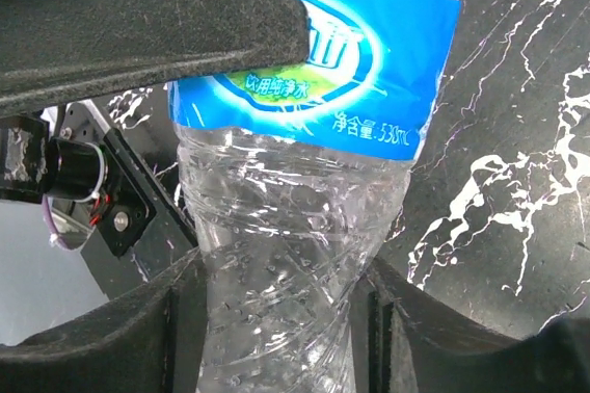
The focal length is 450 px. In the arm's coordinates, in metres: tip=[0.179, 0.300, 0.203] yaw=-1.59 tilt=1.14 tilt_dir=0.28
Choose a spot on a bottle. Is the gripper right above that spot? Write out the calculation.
Bottle: at (300, 135)
Spot straight below the gripper: (281, 257)
Gap right in the image ≈ 0.033 m
Gap up in the image ≈ 0.025 m
Image right, in the arm's axes = (cos(yaw), sin(yaw)) = (cos(-1.59), sin(-1.59)) = (-0.019, -1.000)
Image up, in the arm's axes = (-sin(yaw), cos(yaw)) = (1.000, -0.019)
Move = gap right · image right + gap up · image up = 0.033 · (-0.019, -1.000) + 0.025 · (1.000, -0.019) = (0.024, -0.033) m
New position = tip + move = (0.179, 0.300) + (0.024, -0.033) = (0.203, 0.267) m
Length of the move = √(0.024² + (-0.033)²) = 0.041 m
Lined up (within 0.02 m)? 0.041 ≥ 0.02, so no
